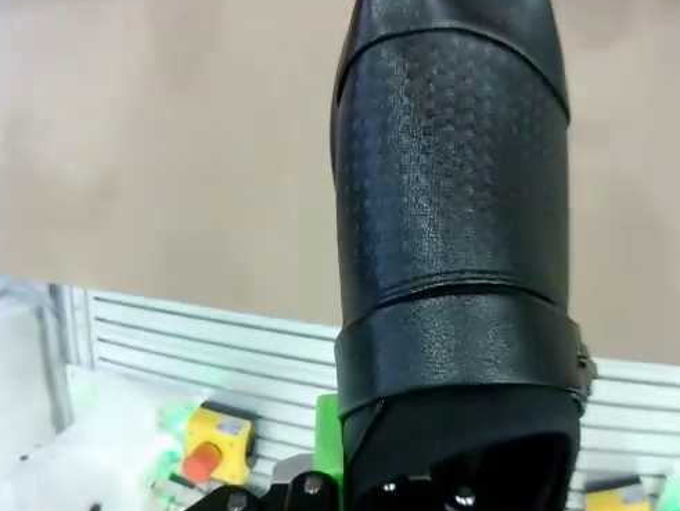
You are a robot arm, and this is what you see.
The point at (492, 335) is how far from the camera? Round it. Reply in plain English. Maybe 10 cm.
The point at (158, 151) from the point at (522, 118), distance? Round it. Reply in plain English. It's about 36 cm.
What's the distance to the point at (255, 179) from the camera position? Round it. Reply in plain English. Roughly 39 cm.
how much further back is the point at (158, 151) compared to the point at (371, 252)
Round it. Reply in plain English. The point at (158, 151) is 29 cm farther back.
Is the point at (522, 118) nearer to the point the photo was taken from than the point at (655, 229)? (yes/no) Yes.
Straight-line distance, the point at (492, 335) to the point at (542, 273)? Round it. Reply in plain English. Roughly 2 cm in a straight line.
